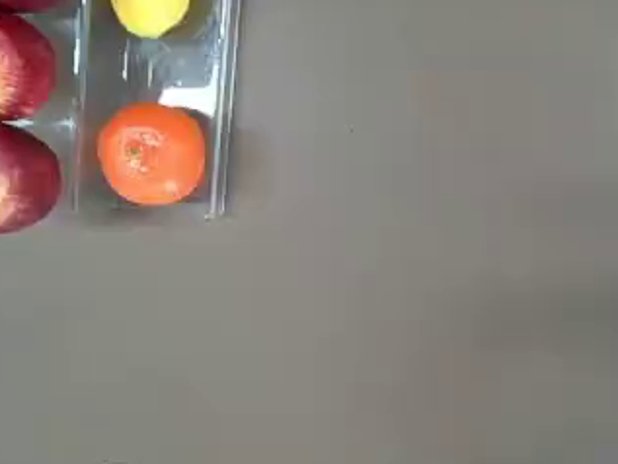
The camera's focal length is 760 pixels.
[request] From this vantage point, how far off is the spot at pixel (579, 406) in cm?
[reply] Approx. 61.6 cm
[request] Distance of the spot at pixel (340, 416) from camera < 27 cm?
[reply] No
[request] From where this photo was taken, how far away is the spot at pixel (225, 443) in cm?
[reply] Approx. 66.0 cm
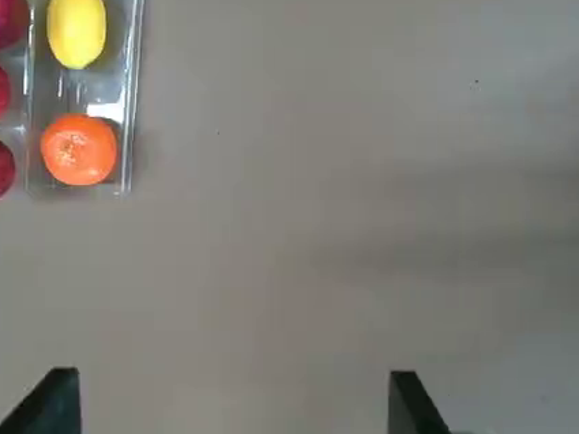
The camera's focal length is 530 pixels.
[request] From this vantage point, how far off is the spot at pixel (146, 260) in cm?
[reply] Approx. 62.3 cm
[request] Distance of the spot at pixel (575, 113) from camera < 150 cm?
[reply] Yes
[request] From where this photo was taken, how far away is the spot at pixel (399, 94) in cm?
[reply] Approx. 60.8 cm
